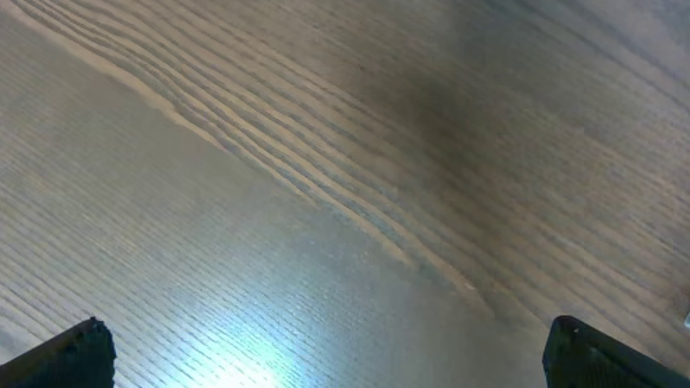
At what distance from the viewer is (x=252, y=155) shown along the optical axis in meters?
0.314

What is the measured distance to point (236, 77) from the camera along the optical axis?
0.319 m

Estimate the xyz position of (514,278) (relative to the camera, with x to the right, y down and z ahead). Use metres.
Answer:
(0.113, 0.056, 0.311)

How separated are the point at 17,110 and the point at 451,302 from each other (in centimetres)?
33.7

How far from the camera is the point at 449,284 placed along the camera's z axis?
309 mm

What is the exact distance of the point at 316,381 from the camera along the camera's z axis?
301 millimetres

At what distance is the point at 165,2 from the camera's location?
0.323 metres

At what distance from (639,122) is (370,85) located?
0.615 feet

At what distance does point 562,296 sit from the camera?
0.310 meters

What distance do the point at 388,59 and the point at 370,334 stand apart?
0.190 metres

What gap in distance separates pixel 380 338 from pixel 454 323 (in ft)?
0.164

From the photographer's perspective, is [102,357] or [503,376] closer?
[102,357]

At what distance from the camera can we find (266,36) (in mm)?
322

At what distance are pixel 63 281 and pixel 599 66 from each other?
0.404 meters

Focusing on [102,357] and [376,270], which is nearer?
[102,357]

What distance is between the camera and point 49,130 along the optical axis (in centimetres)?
31.2

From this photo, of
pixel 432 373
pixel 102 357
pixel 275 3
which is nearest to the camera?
pixel 102 357

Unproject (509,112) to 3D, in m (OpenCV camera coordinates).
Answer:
(0.114, -0.057, 0.321)

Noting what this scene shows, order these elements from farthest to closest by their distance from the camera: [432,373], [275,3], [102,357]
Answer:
[275,3], [432,373], [102,357]

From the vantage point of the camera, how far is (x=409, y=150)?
0.317 metres

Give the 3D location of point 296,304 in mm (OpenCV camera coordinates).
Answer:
(-33, 74, 305)

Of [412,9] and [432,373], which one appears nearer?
[432,373]

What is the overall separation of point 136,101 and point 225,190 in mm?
93
